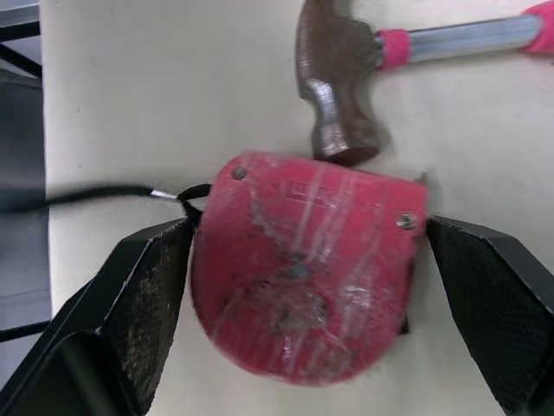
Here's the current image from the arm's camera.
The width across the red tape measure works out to 5.7 centimeters.
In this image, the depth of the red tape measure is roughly 8.5 centimeters.
